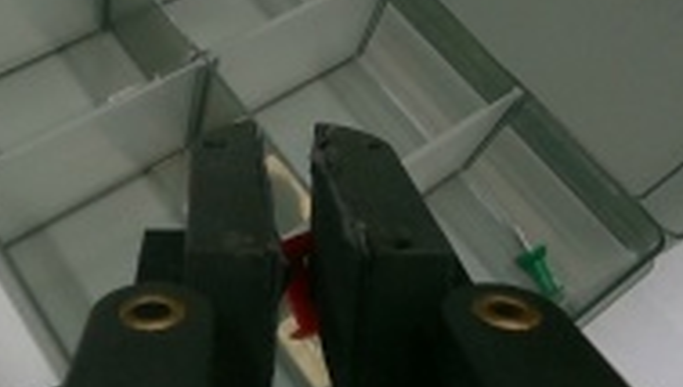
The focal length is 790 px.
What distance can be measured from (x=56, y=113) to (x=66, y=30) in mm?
25

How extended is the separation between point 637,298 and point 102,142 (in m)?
0.153

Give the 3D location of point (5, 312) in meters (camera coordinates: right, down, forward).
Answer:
(-0.083, 0.030, 0.186)

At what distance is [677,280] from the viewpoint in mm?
241

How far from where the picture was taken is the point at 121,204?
20.6cm

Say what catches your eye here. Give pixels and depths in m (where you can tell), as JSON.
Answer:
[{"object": "green pushpin", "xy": [536, 262], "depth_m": 0.224}, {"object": "small red pushpin", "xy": [301, 316]}]

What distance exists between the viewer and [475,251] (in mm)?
227

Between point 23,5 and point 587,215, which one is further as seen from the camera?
point 587,215

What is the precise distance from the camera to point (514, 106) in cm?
20.6

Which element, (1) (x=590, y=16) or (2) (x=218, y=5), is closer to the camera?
(2) (x=218, y=5)

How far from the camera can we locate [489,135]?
0.218 metres

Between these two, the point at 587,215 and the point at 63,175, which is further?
the point at 587,215

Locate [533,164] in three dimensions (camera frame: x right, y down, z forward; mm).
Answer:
(55, -9, 244)

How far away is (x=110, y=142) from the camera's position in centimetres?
18.5

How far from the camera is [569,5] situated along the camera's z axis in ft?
0.916

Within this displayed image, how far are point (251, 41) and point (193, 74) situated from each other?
0.74 inches

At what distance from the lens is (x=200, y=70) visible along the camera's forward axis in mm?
186

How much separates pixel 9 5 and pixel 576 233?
169mm
